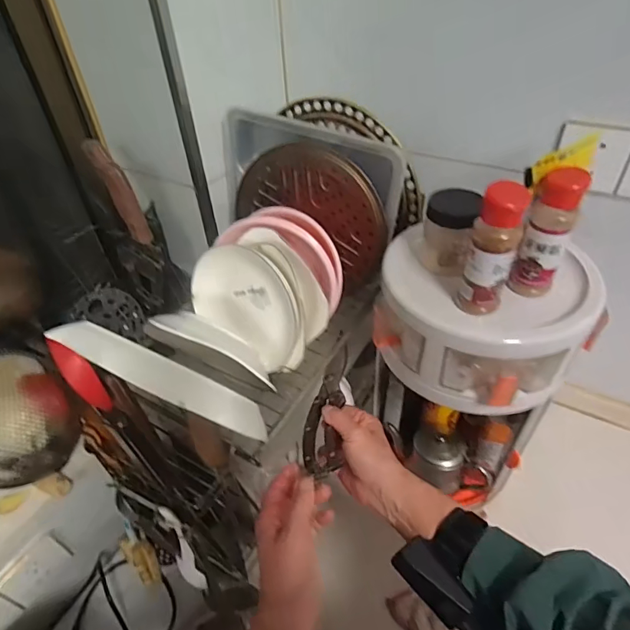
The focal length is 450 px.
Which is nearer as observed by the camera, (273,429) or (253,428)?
(253,428)

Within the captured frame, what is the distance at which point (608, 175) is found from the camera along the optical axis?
607mm

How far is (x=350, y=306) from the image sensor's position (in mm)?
649

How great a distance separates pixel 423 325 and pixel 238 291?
258 millimetres

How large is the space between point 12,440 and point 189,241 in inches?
17.94

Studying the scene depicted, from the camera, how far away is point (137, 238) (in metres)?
0.627

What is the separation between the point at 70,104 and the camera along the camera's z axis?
0.652 meters

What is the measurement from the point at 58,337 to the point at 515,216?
1.466ft

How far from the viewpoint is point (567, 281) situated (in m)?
0.491

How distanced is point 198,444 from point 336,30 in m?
0.647

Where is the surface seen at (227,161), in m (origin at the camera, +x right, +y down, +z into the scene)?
(-0.136, -0.237, 0.693)

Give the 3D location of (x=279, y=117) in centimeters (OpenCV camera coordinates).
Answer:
(-5.2, -28.1, 64.3)

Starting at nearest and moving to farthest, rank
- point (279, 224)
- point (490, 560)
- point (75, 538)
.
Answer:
point (490, 560) → point (279, 224) → point (75, 538)

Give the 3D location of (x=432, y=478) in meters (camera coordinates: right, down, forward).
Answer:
(0.189, 0.265, 0.728)

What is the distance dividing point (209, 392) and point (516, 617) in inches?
11.88

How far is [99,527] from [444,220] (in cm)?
72.5

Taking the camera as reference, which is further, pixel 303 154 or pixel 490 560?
pixel 303 154

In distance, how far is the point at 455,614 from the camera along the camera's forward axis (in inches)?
14.34

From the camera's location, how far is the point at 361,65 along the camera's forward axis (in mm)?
725

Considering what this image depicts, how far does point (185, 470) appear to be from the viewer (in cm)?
45.5

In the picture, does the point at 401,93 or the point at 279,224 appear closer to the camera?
the point at 279,224

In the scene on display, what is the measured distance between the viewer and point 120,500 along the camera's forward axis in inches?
19.05

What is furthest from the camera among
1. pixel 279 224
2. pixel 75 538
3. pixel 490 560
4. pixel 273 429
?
pixel 75 538
